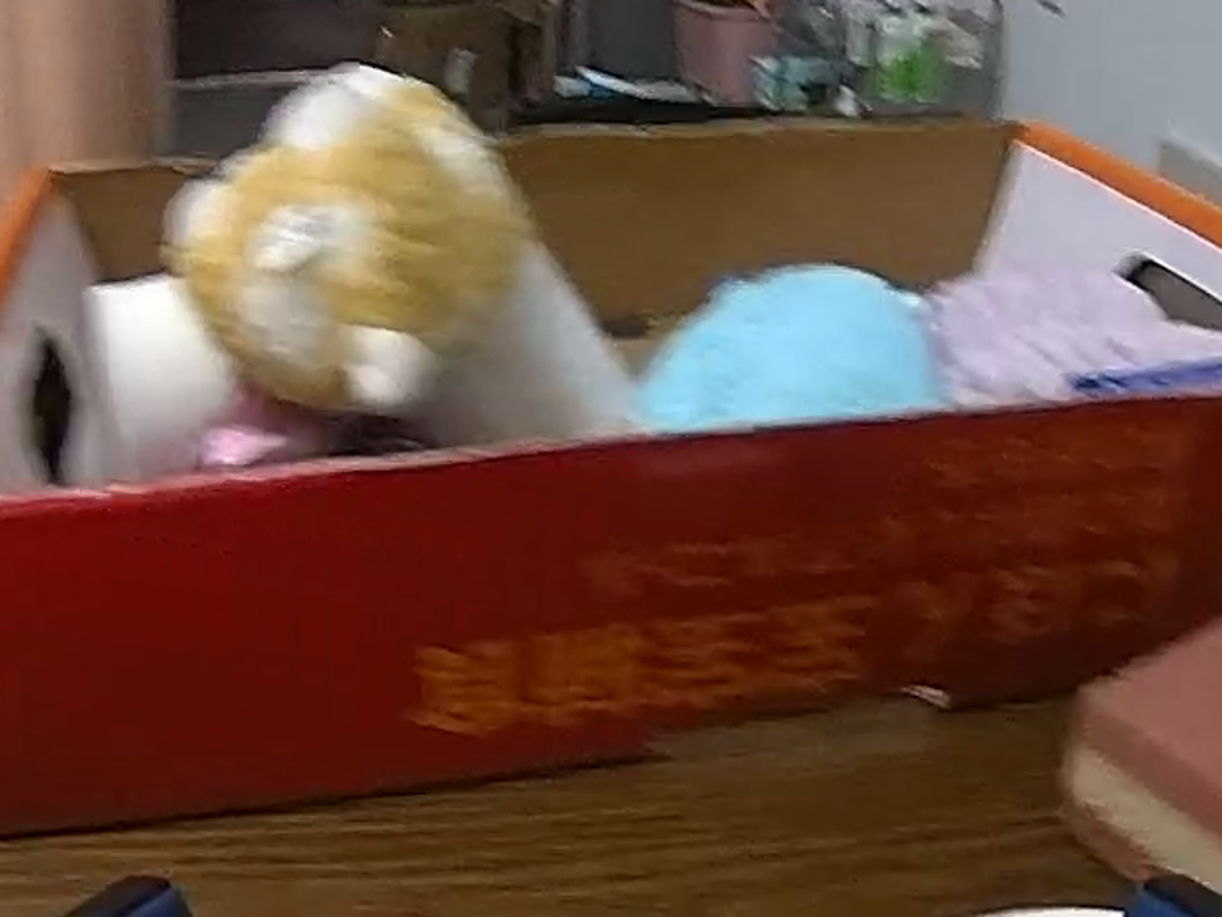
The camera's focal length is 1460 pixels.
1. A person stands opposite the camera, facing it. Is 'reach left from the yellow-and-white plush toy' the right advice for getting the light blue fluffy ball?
yes
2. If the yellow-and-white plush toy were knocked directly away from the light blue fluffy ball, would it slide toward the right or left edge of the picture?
left
